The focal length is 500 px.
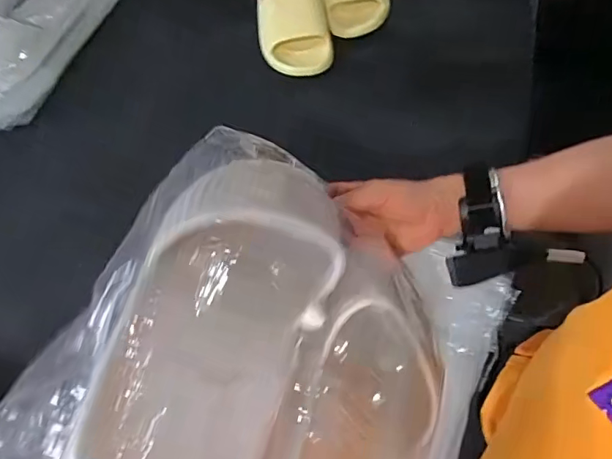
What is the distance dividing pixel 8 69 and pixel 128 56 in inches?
6.75

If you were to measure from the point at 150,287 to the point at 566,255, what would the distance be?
1.148 ft

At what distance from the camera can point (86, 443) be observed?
21.8 centimetres

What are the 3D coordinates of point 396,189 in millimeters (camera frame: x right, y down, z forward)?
(72, -32, 392)

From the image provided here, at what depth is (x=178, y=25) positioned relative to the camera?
31.90 inches

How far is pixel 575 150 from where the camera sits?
15.01 inches

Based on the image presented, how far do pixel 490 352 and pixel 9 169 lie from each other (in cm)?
69.6

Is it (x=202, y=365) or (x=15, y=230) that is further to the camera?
(x=15, y=230)

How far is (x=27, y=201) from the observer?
74.5 cm

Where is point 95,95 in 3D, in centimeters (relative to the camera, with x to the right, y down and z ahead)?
(-31.3, -20.1, 77.9)

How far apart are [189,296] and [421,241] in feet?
0.701

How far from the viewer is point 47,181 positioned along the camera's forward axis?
0.748 m

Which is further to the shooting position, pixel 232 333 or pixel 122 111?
pixel 122 111

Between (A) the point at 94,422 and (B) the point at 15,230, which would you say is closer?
(A) the point at 94,422

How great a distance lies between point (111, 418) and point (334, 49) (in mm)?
647

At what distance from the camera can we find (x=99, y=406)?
0.229 m

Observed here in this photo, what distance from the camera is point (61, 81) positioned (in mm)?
794

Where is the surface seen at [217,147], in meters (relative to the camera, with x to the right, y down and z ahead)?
(-0.066, -0.062, 0.390)

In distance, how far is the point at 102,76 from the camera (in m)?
0.787

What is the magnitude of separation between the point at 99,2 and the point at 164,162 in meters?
0.329

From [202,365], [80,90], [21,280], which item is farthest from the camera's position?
[80,90]

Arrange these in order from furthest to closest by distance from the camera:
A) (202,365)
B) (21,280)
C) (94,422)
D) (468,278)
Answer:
(21,280), (468,278), (202,365), (94,422)

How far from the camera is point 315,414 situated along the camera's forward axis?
280 mm
